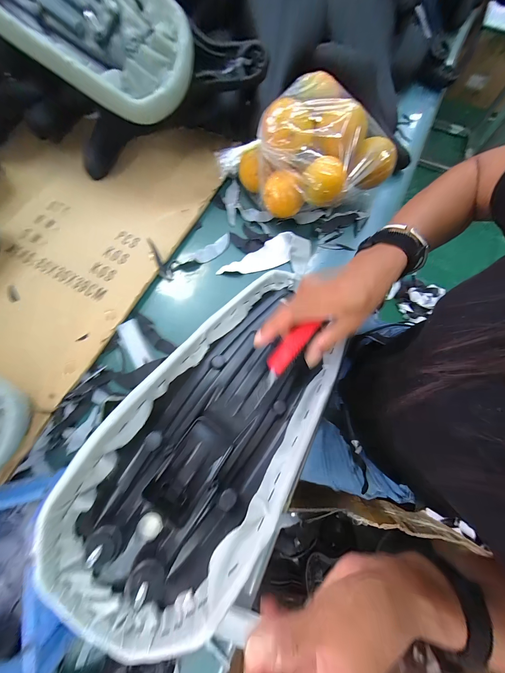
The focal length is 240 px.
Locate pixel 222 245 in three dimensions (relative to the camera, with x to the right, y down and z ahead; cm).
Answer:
(-5.2, -15.8, 40.9)

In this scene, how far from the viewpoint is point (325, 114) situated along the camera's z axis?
321mm

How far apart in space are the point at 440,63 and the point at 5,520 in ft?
3.860

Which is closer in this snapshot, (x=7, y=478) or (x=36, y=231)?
(x=7, y=478)

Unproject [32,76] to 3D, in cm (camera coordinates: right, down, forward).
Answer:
(-35.2, -41.6, 37.6)

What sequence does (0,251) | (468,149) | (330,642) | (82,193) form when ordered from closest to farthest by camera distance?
(330,642) < (0,251) < (82,193) < (468,149)

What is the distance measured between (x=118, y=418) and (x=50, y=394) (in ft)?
0.660

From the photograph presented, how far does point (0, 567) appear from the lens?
27.1 centimetres

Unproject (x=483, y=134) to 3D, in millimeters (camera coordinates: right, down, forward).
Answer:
(1719, -1508, 1751)

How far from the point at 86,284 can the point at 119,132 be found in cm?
25.5

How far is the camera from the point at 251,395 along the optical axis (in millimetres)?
262

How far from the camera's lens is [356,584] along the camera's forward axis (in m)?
0.173

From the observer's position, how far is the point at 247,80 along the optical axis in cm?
33.6

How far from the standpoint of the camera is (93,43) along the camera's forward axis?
0.307 meters

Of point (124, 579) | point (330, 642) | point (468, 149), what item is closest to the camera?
point (330, 642)

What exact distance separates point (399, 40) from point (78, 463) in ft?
3.105

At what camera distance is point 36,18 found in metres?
0.303

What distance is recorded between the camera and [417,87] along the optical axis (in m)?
0.560

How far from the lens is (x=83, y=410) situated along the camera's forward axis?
32.3cm

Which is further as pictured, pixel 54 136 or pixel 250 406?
pixel 54 136

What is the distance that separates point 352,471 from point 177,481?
351mm

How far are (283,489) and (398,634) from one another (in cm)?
10.9

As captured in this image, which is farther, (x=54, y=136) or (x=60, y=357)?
(x=54, y=136)
